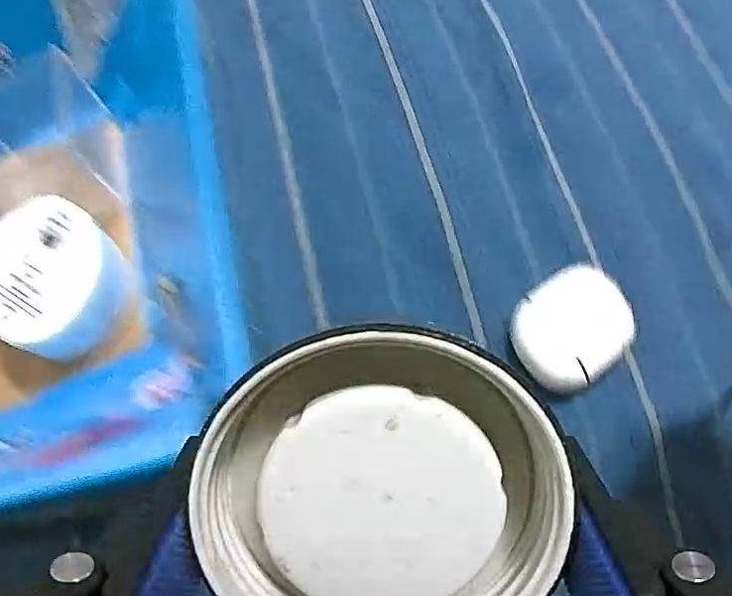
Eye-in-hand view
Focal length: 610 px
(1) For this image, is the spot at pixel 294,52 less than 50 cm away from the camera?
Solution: yes
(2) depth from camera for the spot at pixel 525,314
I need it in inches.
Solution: 10.9 in
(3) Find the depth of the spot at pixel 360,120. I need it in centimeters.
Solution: 32.5 cm
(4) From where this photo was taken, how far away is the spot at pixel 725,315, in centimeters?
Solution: 28.3 cm
